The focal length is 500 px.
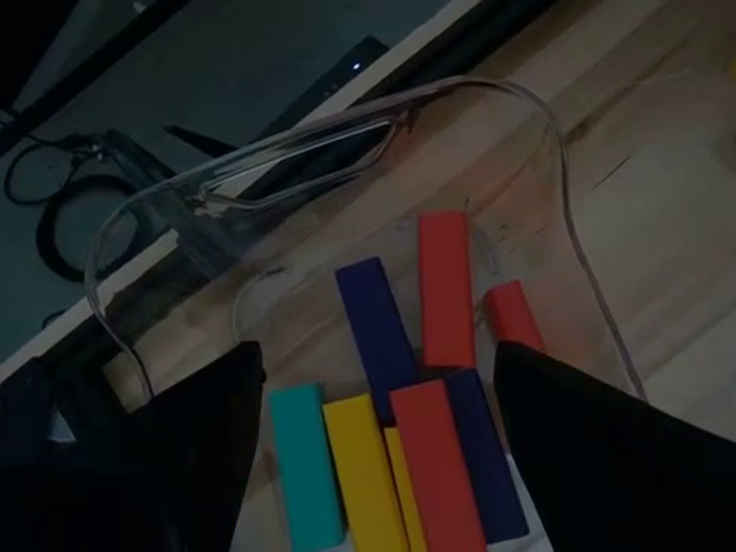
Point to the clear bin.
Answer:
(307, 169)

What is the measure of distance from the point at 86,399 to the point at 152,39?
1.326 meters

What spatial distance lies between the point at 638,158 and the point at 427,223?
115 millimetres

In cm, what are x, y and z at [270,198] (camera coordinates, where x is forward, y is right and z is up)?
(27.6, -5.5, 4.3)

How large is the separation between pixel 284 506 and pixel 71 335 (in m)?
0.146

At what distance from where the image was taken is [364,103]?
0.886 ft

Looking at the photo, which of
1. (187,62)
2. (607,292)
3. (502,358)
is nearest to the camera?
(502,358)

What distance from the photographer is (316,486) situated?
230 mm

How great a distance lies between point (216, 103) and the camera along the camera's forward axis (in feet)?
4.065

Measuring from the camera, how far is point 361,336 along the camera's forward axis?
24.1cm

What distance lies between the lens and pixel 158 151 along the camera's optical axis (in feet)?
4.057

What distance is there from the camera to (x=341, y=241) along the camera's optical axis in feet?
0.884

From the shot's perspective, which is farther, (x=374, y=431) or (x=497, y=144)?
(x=497, y=144)

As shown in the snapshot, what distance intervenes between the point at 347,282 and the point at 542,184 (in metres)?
0.114

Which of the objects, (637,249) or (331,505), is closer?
(331,505)

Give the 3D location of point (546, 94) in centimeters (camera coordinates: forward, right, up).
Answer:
(27.2, 9.6, 9.8)

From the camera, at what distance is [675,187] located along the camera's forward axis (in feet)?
0.840

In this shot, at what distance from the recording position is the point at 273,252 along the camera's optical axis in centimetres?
27.3
